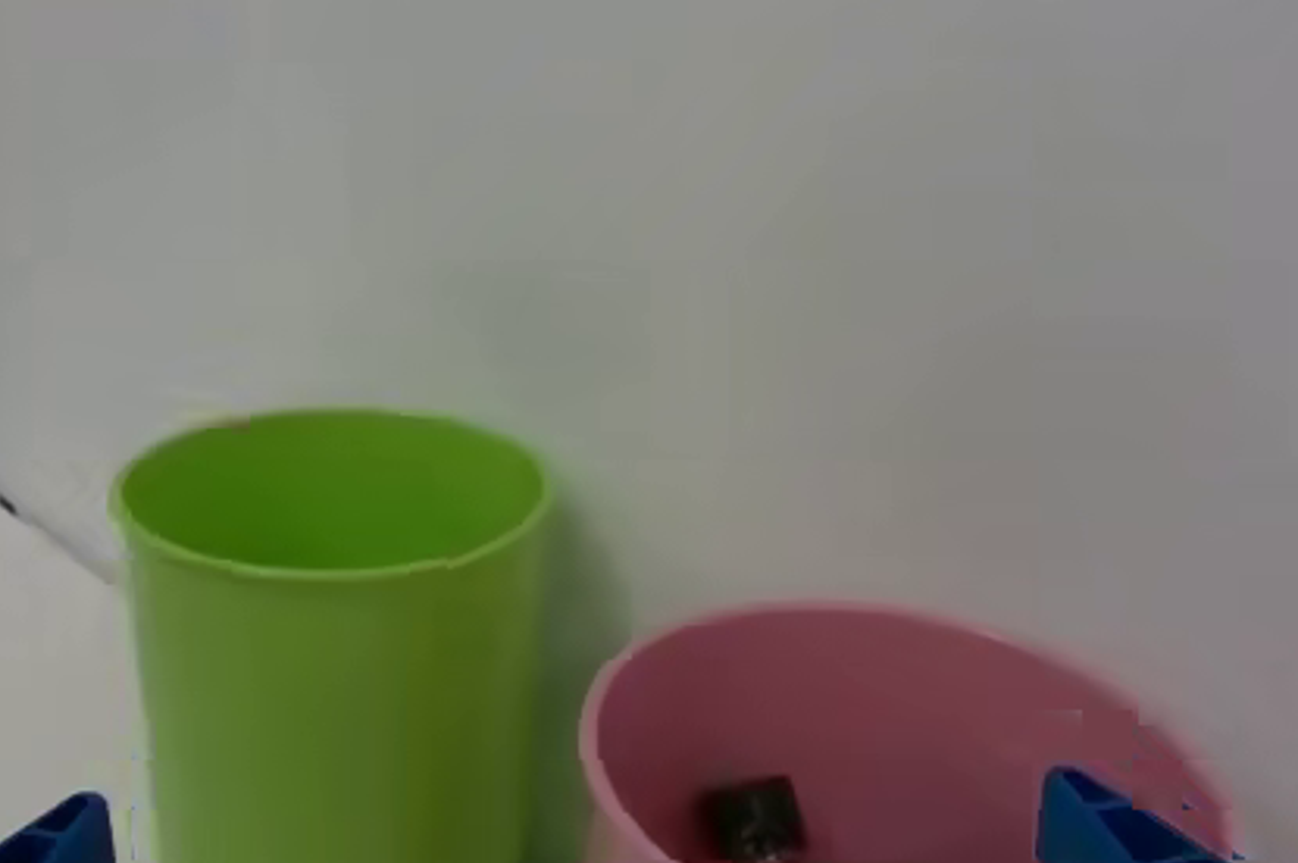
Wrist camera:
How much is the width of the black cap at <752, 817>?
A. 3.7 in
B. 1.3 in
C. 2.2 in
B. 1.3 in
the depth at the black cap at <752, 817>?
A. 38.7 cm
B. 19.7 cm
A. 38.7 cm
